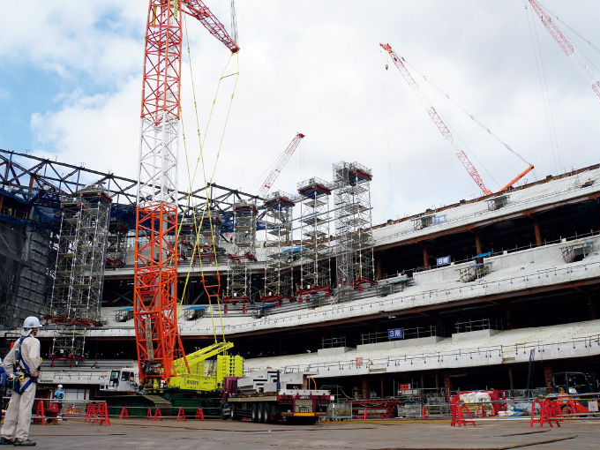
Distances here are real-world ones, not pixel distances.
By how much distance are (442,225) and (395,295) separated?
38.0 ft

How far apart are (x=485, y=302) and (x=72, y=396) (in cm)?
5005

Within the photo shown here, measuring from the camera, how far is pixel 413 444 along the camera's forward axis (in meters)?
12.4

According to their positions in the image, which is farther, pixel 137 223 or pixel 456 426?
pixel 137 223

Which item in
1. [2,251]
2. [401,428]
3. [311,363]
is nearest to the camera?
[401,428]

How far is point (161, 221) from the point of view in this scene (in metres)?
52.3

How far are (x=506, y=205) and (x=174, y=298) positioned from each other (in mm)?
39247

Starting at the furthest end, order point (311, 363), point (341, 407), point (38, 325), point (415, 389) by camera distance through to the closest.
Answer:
point (311, 363) > point (415, 389) > point (341, 407) > point (38, 325)

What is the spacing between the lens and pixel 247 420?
1328 inches

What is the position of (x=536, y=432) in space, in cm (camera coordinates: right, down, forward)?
(727, 638, 1653)

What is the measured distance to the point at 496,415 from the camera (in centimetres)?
3238

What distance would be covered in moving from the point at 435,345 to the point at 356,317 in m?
9.85

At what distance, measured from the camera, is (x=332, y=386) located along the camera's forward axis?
56.6 m

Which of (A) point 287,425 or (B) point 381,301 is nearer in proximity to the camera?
(A) point 287,425

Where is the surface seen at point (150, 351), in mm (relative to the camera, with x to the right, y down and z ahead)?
(-13816, 11700, 49481)

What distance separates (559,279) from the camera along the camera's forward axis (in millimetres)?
44866

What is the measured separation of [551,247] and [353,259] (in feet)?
92.5

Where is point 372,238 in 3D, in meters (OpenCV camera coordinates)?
(10.11, 1.90, 74.65)

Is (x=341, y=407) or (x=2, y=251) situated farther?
(x=2, y=251)

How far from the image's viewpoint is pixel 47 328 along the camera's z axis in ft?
241

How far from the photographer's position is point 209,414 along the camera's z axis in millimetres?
38947

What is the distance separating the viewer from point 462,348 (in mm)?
47337

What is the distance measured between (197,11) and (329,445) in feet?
188
